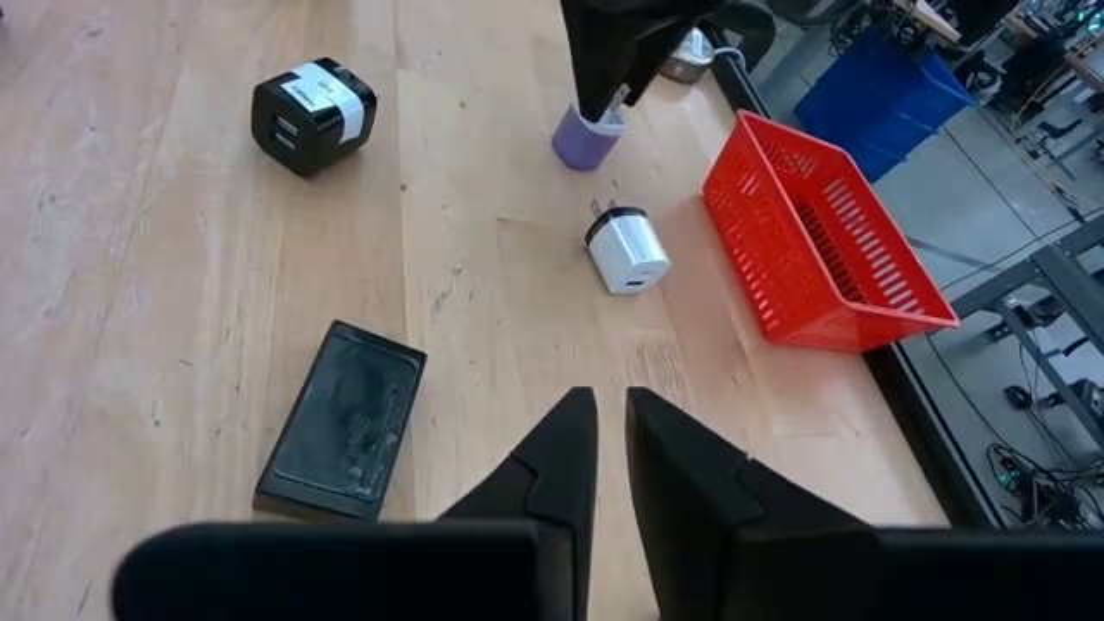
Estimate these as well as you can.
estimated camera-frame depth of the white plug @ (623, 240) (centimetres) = 27
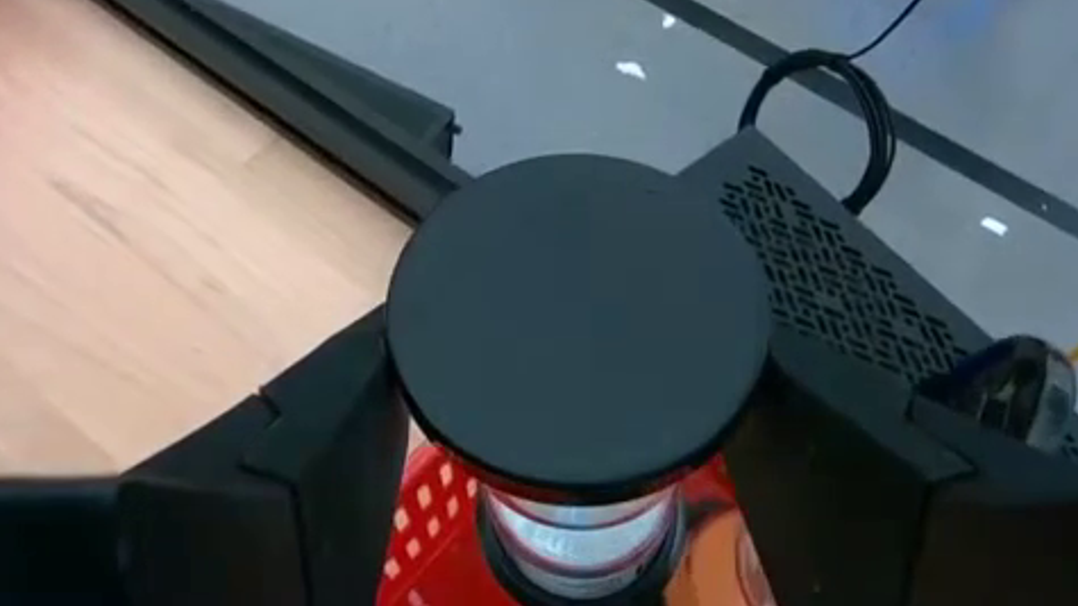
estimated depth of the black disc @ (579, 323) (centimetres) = 8
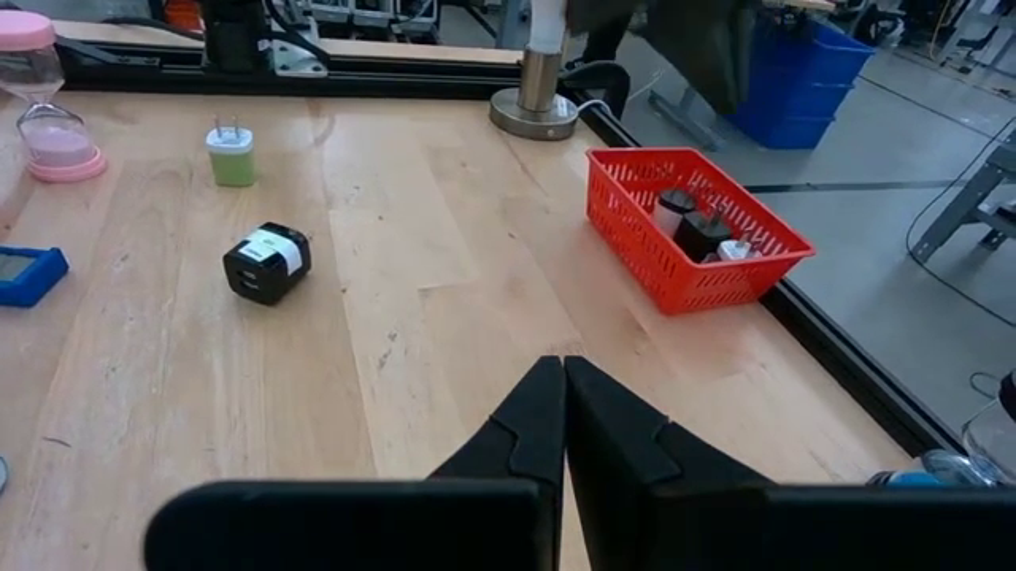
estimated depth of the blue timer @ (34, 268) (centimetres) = 28
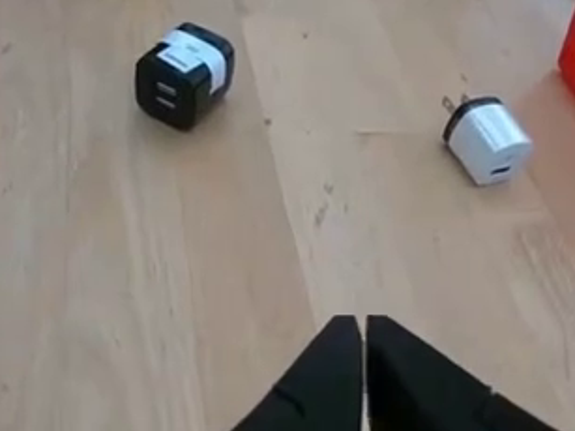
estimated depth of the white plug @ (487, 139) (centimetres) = 30
